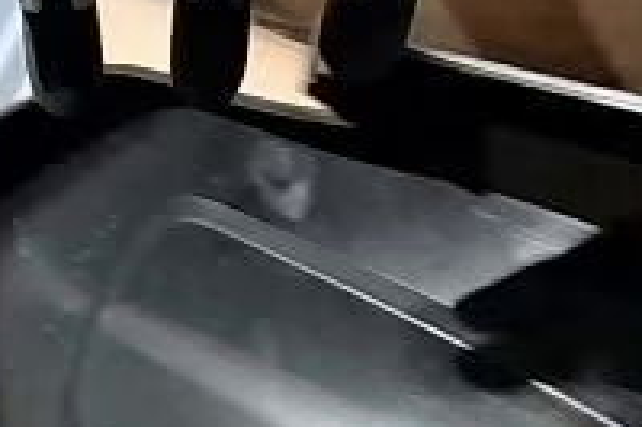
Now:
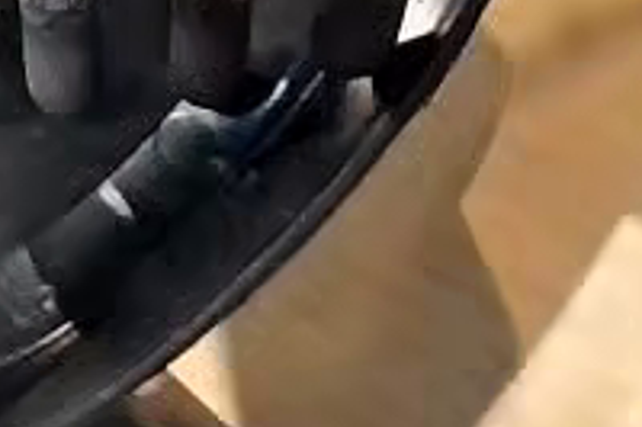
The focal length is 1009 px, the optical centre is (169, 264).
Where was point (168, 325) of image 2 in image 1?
moved
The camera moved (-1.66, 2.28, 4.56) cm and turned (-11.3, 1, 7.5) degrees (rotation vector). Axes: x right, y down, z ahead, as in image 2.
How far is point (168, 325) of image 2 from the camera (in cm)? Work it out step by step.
In image 1: it moved, so can't triangulate
Estimated depth ≈ 15.0 cm
